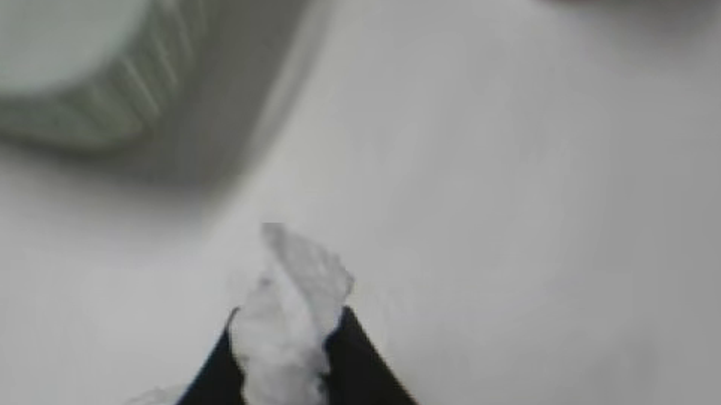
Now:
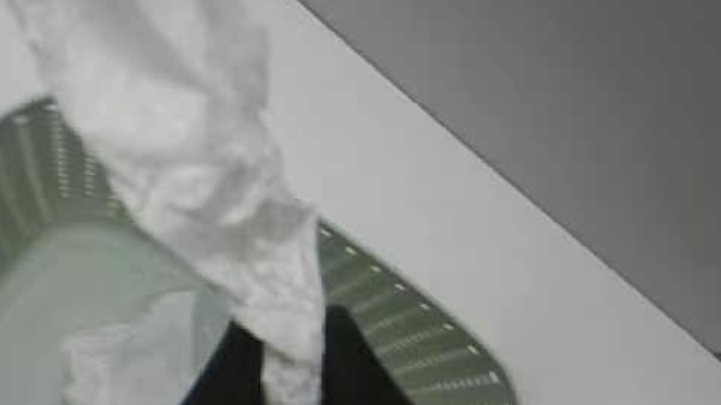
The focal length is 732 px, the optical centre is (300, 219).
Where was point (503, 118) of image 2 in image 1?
out of view
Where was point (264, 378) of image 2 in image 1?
on the gripper
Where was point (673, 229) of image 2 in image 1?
out of view
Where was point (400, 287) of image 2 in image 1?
out of view
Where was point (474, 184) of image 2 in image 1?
out of view
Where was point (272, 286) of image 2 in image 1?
moved
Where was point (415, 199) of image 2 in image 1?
out of view
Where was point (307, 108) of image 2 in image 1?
out of view
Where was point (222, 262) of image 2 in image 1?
moved
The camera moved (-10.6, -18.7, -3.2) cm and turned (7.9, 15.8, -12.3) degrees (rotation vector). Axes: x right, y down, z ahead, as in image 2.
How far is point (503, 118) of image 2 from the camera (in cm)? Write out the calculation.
Same point in image 1: out of view, so can't triangulate
Depth by eye ~ 36.6 cm
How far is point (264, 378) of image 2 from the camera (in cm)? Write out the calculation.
Same point in image 1: it moves with the camera, so can't triangulate
Depth by eye ~ 9.6 cm
